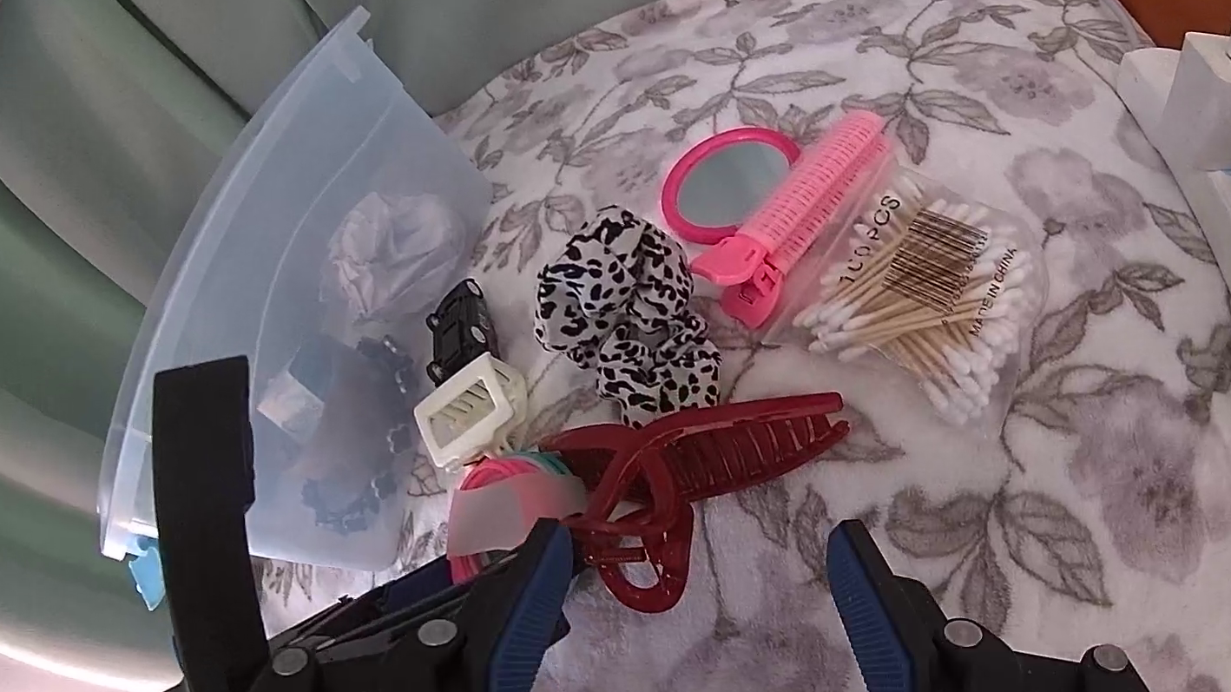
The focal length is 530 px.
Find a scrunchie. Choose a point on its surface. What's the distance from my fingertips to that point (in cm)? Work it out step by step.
Where the fingertips would meet: pixel (697, 534), depth ~ 12.9 cm
Scrunchie: pixel (614, 298), depth ~ 17.7 cm
Ahead = object depth - fingertip depth = 17.7 - 12.9 = 4.8 cm
Right of the fingertips ~ -2.8 cm
Down from the fingertips ~ -6.6 cm
Straight-line distance = sqrt(ahead**2 + right**2 + down**2) = sqrt(4.8**2 + (-2.8)**2 + (-6.6)**2) = 8.6 cm
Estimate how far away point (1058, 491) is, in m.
0.139
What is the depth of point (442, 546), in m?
0.234
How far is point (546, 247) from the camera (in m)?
0.279
